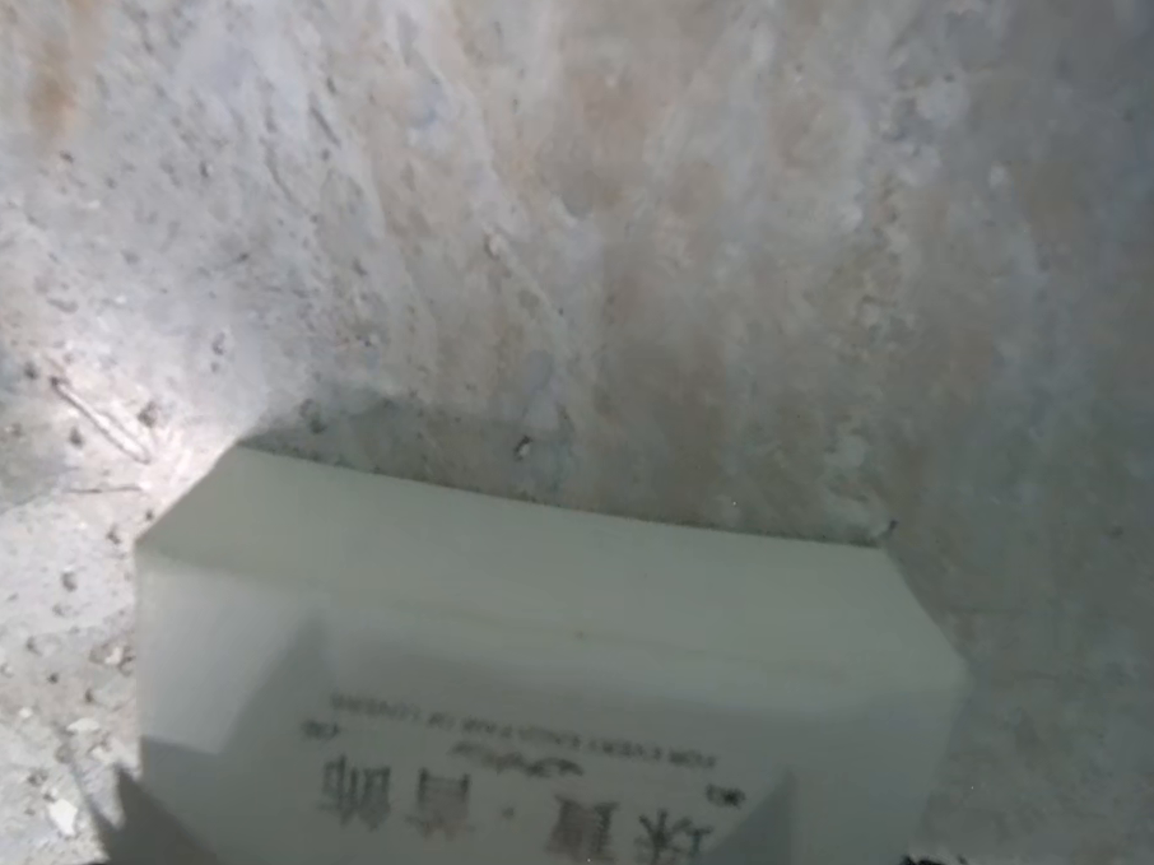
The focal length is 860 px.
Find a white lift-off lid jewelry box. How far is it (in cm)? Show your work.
Location: (474, 703)
Endpoints: (141, 697), (916, 820)
Size in the image = sqrt((916 - 141)**2 + (820 - 697)**2) = 785 px
Real size ~ 7.0 cm
Distance = focal length * real size / size in the image = 860 * 7.0 / 785 = 7.7 cm
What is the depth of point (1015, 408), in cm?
9.1
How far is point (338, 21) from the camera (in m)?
0.084
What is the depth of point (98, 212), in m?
0.091
